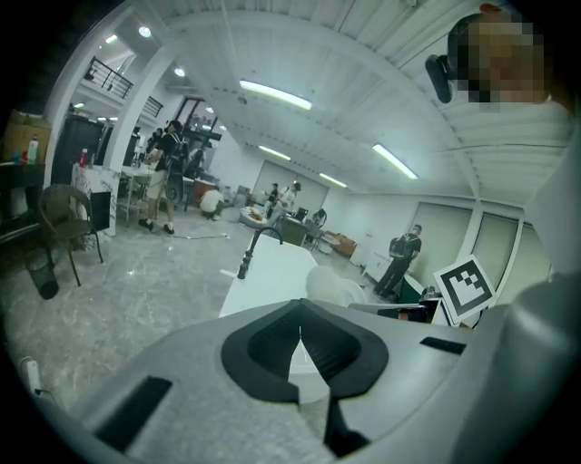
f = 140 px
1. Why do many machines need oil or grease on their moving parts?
Lubrication cuts friction between the parts, so they run cooler and wear out more slowly.
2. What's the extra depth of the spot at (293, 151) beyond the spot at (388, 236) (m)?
Approx. 0.9 m.
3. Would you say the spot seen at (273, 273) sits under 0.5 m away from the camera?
No.
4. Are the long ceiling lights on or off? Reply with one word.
On
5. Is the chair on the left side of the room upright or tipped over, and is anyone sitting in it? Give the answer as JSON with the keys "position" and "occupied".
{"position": "upright", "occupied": false}
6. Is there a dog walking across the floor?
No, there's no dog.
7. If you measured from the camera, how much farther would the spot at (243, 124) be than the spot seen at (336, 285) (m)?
Approx. 3.3 m.
